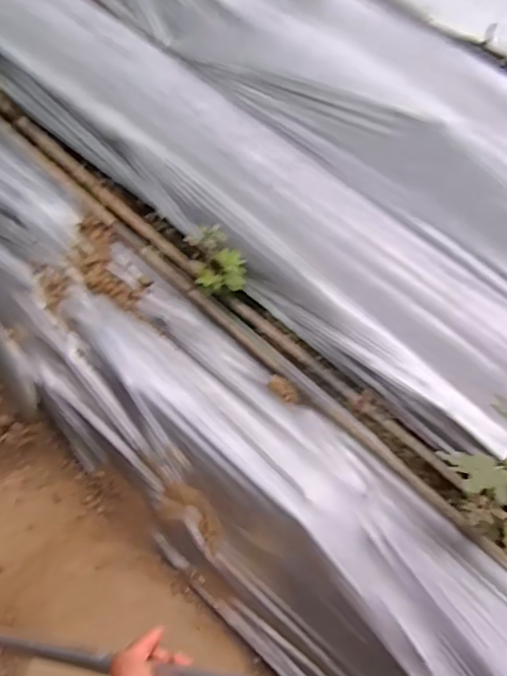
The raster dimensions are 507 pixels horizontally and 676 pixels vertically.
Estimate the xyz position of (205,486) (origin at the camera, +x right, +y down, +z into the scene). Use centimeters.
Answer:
(-11.6, 35.9, 132.7)

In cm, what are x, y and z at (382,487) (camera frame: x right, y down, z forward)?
(30.7, 35.4, 129.2)

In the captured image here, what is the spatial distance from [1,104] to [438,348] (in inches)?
63.30

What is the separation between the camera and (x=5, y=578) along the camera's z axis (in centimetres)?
136.5

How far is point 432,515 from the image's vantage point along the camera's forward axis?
4.219ft

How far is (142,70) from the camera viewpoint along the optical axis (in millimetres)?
2490

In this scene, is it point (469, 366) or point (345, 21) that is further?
point (345, 21)

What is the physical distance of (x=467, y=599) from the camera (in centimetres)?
117.3

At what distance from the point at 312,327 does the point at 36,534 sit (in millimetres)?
917

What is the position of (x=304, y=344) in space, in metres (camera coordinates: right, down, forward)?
(0.144, 0.020, 1.571)

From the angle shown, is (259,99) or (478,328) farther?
(259,99)

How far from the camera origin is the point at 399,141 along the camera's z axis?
2.169 metres

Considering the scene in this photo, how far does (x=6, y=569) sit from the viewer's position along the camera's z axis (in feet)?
4.507

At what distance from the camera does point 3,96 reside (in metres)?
1.959

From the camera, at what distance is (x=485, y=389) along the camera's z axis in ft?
5.170

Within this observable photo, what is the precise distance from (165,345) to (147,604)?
660 millimetres

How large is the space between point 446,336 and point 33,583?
4.405 feet

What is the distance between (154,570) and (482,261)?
1.521m

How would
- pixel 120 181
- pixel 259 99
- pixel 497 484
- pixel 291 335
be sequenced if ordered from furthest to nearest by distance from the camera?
pixel 259 99, pixel 120 181, pixel 291 335, pixel 497 484

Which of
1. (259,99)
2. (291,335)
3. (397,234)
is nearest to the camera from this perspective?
(291,335)

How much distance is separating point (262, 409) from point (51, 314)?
0.631 meters

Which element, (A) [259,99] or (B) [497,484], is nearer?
(B) [497,484]

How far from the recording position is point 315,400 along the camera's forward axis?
4.791 ft
